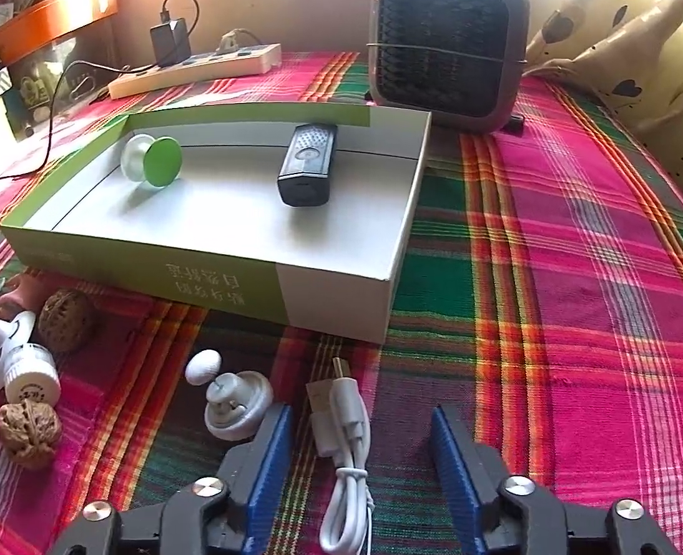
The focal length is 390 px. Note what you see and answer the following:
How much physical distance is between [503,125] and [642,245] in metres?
0.14

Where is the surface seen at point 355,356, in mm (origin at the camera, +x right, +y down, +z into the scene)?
(5, 30, 142)

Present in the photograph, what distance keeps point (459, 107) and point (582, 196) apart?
0.11 metres

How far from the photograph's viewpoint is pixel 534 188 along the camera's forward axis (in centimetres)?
22.2

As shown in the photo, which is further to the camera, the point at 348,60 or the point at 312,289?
the point at 348,60

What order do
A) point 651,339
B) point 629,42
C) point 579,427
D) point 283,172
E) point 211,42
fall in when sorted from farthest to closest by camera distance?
point 211,42
point 629,42
point 283,172
point 651,339
point 579,427

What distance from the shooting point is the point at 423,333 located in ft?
0.48

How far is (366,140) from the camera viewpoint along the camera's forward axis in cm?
23.8

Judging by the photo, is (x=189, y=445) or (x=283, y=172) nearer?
(x=189, y=445)

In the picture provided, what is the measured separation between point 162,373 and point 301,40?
0.57 metres

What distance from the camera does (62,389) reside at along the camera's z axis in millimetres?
133

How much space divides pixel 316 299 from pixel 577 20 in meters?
0.51

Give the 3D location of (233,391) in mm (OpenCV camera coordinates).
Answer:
(-33, 34, 110)

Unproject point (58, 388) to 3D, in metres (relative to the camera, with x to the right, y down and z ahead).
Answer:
(-0.122, 0.043, 0.126)

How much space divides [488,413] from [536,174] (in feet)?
0.61

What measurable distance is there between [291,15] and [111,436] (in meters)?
0.61

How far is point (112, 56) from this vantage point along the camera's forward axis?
0.55 meters

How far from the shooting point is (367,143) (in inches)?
9.42

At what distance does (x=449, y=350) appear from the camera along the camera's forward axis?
14.1 cm

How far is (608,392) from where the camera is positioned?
4.81 inches

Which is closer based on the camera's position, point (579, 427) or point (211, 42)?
point (579, 427)

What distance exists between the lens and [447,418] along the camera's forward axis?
10.3 centimetres

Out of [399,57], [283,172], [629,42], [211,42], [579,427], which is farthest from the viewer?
[211,42]
